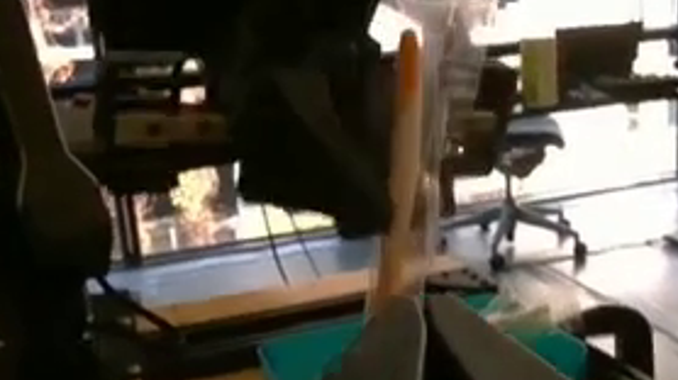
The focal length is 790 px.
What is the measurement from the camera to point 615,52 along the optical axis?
262.4 cm

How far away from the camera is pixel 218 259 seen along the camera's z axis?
358.3 centimetres

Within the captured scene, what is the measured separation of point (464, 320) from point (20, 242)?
21.19 inches

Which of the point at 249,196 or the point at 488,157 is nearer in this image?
the point at 249,196

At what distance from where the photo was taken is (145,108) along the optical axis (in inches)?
12.32

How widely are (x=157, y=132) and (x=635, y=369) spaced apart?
40.3 cm

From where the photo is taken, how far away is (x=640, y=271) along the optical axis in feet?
10.212

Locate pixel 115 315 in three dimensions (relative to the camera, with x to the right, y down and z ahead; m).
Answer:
(-0.186, 0.105, 0.665)

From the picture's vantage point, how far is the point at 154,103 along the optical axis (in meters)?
0.318

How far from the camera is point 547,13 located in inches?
151.37

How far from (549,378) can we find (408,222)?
0.187 m

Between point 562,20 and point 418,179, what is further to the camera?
point 562,20

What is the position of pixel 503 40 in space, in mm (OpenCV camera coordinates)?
(799, -727, 3811)

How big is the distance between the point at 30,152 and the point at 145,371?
0.619ft

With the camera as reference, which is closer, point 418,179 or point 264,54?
point 418,179

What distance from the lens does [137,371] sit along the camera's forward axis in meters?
0.607

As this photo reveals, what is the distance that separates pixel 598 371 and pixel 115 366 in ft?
1.185

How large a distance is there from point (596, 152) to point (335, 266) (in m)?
1.542

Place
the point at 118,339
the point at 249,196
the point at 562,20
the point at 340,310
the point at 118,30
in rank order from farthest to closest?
the point at 562,20 > the point at 340,310 > the point at 118,339 > the point at 118,30 > the point at 249,196

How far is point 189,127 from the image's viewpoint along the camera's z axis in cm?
31.1

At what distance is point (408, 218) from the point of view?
26.4 cm

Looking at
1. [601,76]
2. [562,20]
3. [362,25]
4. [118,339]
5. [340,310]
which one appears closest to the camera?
[362,25]

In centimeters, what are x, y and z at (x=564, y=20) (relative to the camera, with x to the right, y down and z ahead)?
(111.7, -83.9, 387.8)
